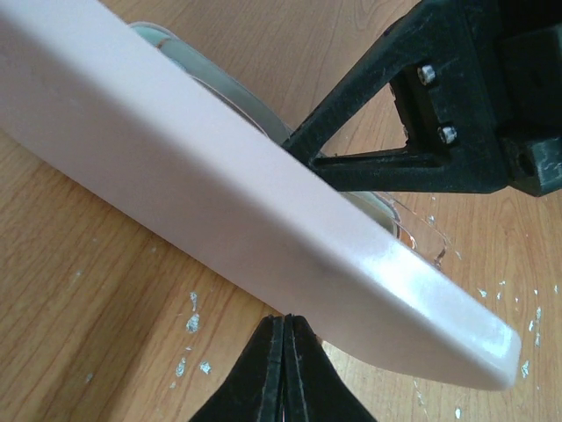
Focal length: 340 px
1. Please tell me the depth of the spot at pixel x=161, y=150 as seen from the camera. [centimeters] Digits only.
6.7
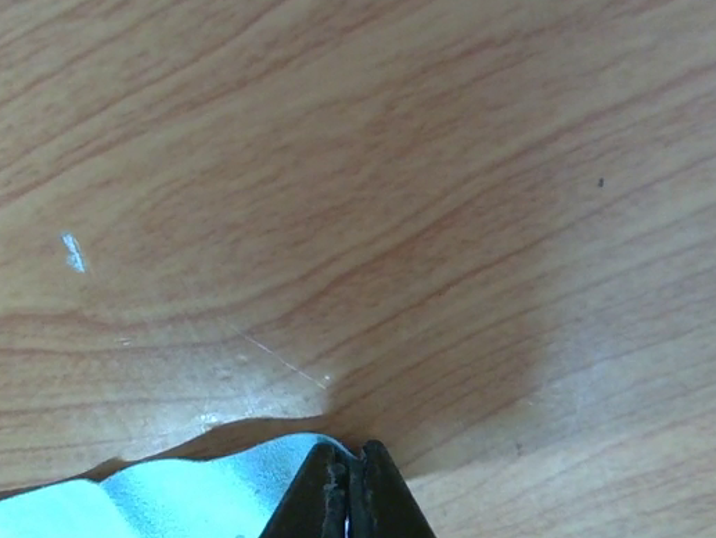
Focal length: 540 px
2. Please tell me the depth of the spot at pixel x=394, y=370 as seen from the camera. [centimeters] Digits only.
9.1
